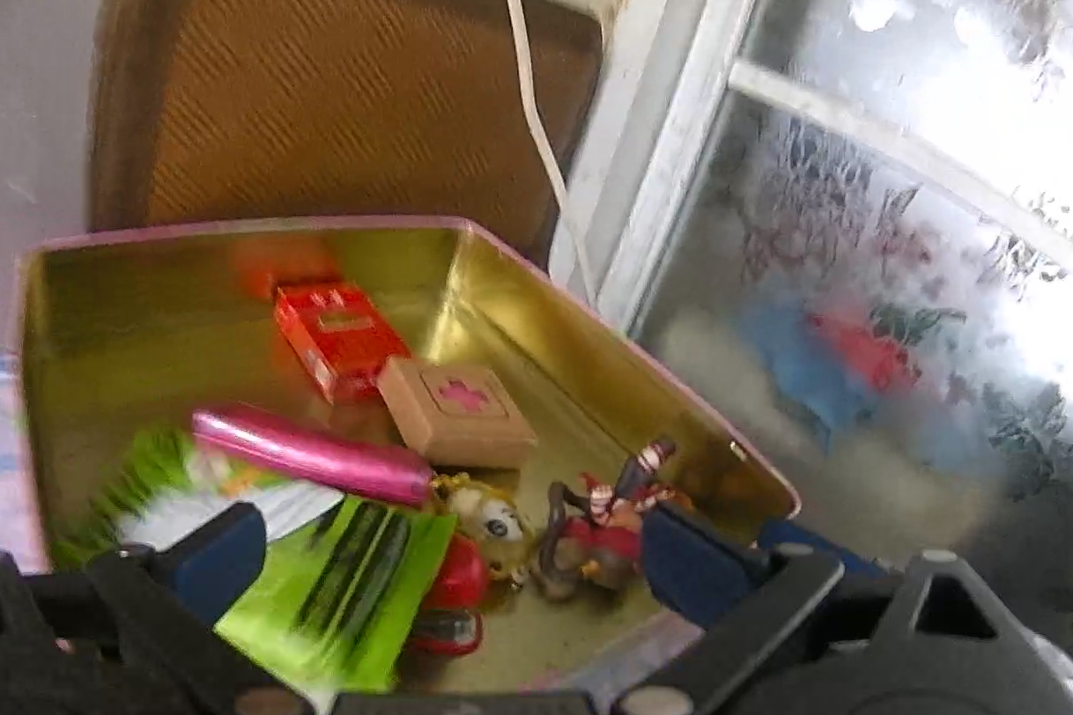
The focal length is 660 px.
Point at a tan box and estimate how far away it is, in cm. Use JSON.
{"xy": [454, 414], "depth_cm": 33.0}
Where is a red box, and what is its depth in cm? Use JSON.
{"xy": [341, 338], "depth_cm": 37.5}
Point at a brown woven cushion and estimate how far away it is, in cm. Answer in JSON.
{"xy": [282, 72], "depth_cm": 32.7}
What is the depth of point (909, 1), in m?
0.325
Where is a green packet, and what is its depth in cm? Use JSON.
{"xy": [326, 616], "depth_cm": 18.0}
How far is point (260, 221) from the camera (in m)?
0.374
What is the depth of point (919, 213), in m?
0.358
